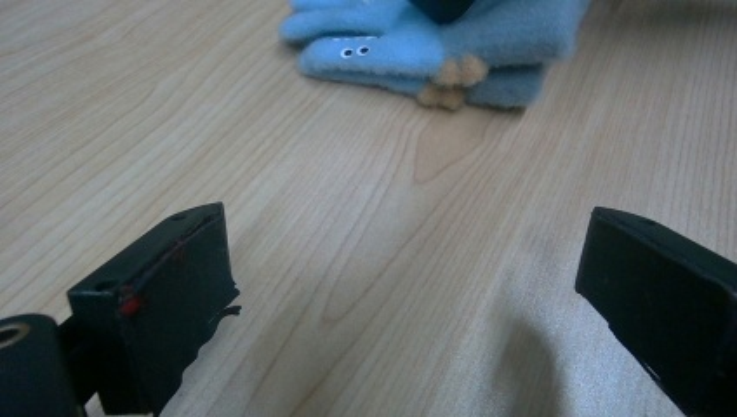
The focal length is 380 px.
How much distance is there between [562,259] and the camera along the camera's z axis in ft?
0.389

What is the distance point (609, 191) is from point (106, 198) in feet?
0.596

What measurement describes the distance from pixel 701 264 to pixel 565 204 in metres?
0.072

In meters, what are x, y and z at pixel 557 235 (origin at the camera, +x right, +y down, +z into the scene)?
(0.062, 0.009, 0.123)

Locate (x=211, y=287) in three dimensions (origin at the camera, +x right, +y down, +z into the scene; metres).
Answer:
(-0.034, 0.017, 0.082)

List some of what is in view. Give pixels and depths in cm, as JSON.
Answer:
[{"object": "blue gloves", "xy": [452, 39], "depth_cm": 14.7}]

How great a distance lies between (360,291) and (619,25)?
0.629 ft

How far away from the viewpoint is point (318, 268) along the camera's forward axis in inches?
4.71

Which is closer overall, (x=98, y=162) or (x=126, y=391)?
(x=126, y=391)

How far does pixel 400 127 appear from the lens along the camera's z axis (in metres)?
0.154

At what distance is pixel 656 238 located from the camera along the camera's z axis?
0.227 feet

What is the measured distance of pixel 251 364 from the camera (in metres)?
0.104

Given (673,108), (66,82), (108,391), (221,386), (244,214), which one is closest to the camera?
(108,391)

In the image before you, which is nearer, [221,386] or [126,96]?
[221,386]

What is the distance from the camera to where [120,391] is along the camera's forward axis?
0.204 feet

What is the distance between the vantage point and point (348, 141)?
15.0 cm

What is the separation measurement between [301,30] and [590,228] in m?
0.149

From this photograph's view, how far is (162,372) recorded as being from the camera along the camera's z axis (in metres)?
0.067
